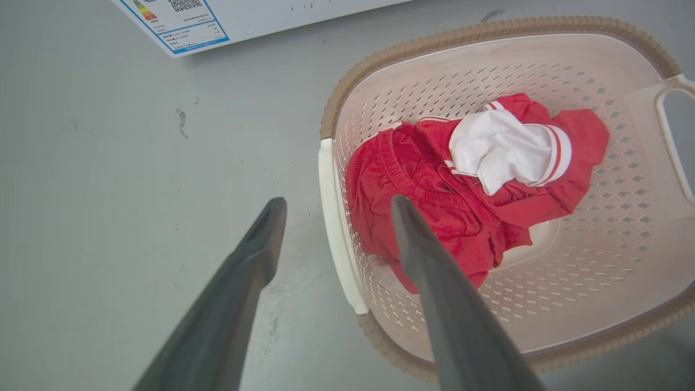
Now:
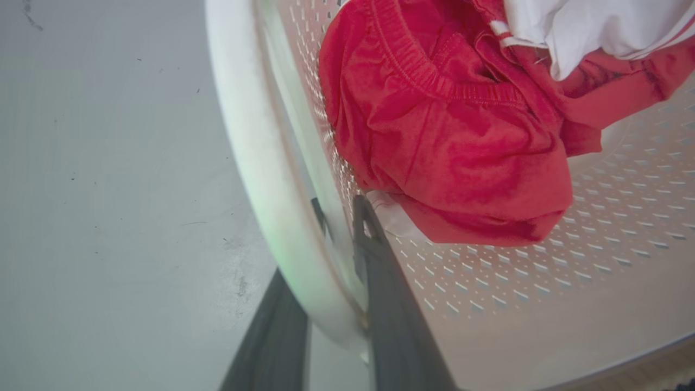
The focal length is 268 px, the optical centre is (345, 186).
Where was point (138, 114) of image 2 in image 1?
[221, 186]
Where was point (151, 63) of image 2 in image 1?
[238, 156]
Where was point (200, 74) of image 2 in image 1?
[268, 167]
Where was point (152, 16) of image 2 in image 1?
[247, 130]
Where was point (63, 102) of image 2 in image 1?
[172, 172]
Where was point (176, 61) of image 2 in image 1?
[255, 157]
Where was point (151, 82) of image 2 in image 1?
[235, 168]
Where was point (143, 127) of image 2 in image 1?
[222, 195]
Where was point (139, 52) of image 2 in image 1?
[233, 149]
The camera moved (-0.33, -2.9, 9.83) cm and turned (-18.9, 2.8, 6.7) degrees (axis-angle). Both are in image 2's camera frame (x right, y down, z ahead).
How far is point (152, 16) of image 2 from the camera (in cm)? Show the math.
In image 1: (247, 130)
Lens distortion: too large to triangulate
Depth ~ 21.5 cm
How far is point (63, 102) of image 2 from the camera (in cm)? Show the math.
In image 1: (172, 172)
Lens distortion: too large to triangulate
Depth ~ 23.1 cm
